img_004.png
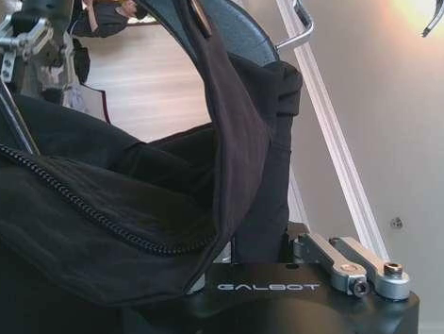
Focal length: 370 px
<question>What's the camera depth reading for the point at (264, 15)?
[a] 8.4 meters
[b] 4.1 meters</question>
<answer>[b]</answer>
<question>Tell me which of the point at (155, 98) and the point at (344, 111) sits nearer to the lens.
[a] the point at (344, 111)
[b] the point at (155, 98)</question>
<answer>[a]</answer>
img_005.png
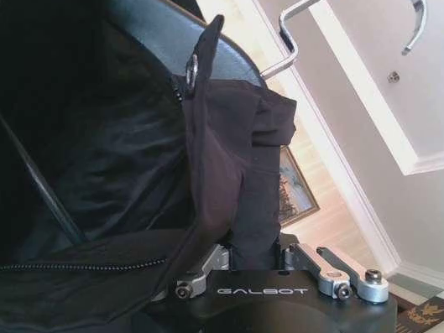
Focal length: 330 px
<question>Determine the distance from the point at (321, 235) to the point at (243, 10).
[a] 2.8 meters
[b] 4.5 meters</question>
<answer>[a]</answer>
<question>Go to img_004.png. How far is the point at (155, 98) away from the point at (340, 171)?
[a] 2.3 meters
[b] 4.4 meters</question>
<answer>[a]</answer>
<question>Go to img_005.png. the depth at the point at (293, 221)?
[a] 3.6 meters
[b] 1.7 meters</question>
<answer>[a]</answer>
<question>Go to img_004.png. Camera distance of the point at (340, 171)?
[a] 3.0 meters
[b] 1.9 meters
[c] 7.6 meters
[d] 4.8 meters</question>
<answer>[a]</answer>
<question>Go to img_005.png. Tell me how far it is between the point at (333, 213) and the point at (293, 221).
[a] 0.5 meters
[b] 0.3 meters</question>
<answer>[a]</answer>
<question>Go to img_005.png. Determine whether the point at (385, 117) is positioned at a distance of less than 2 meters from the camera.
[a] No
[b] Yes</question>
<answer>[a]</answer>
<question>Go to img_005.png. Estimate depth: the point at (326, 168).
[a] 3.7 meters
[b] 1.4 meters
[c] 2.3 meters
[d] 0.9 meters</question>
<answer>[a]</answer>
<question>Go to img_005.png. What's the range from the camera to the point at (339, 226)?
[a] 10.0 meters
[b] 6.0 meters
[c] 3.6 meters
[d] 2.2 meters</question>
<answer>[c]</answer>
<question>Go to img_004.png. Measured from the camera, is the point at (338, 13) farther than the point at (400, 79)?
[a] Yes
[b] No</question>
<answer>[a]</answer>
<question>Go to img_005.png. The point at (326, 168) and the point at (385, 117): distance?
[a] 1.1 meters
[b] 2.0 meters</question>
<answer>[a]</answer>
